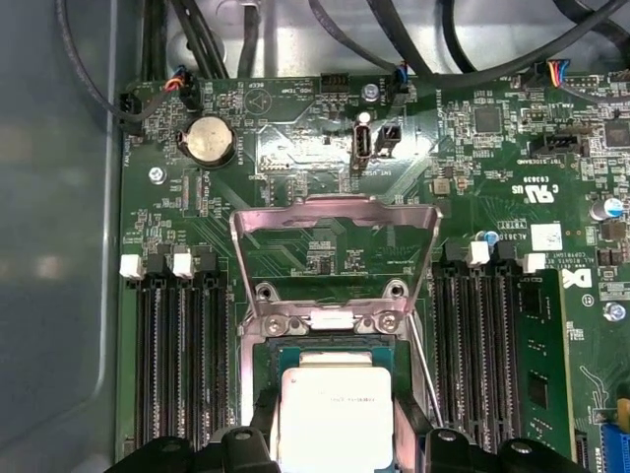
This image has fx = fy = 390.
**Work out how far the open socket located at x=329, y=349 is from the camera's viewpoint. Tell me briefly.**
The depth of the open socket located at x=329, y=349 is 6.2in.

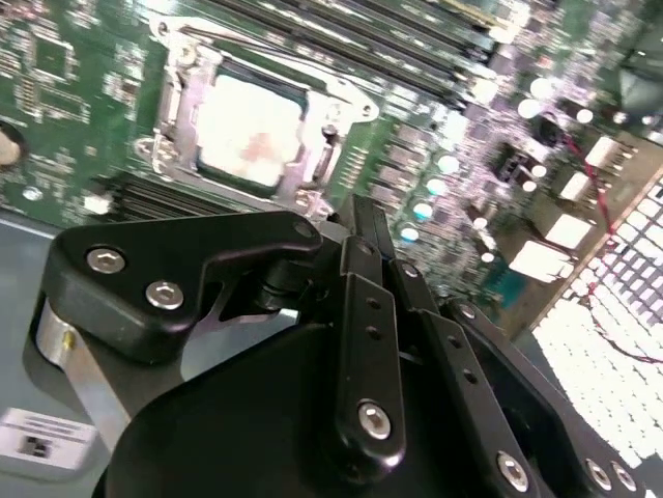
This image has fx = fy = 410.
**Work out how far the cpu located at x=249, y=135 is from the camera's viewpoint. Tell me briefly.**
The depth of the cpu located at x=249, y=135 is 7.5in.

